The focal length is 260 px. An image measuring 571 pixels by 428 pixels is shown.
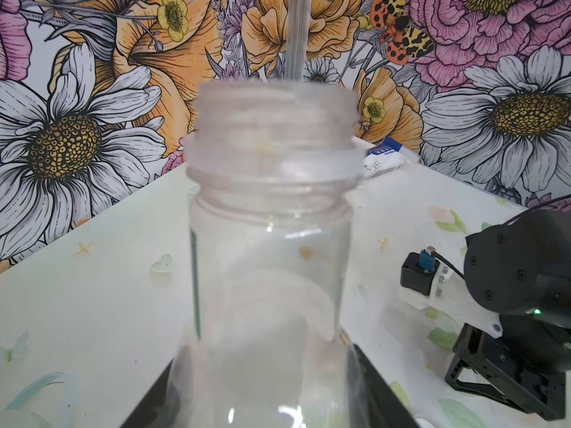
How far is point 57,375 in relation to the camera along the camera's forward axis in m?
0.300

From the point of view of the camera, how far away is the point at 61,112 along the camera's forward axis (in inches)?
13.87

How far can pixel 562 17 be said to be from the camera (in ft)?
1.417

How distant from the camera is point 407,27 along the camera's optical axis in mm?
551

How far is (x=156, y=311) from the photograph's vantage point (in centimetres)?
35.8

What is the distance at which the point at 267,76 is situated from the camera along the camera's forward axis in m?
0.687

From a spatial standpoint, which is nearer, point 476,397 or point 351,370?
point 351,370

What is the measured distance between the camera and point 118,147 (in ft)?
1.452

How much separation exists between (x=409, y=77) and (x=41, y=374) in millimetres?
785

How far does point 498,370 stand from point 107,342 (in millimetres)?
415

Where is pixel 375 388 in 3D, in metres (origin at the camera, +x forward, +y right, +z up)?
(0.075, 0.024, -0.045)

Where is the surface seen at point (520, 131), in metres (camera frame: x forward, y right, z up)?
(0.538, 0.454, 0.151)

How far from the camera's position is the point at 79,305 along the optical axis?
355 millimetres

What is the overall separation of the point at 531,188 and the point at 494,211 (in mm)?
135

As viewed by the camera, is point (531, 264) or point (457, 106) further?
point (457, 106)

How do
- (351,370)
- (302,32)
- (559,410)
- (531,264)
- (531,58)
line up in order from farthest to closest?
(302,32), (531,58), (559,410), (531,264), (351,370)

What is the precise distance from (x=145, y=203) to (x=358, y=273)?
39.3cm
